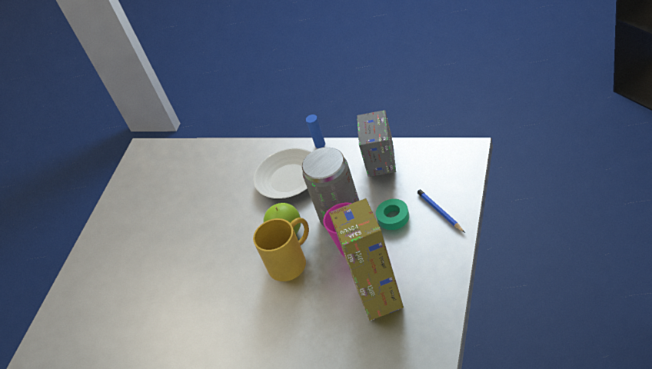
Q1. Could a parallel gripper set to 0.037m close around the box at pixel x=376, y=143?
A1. No

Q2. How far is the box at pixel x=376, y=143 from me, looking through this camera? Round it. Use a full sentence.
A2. Relative to the camera, the box at pixel x=376, y=143 sits at a depth of 1.5m.

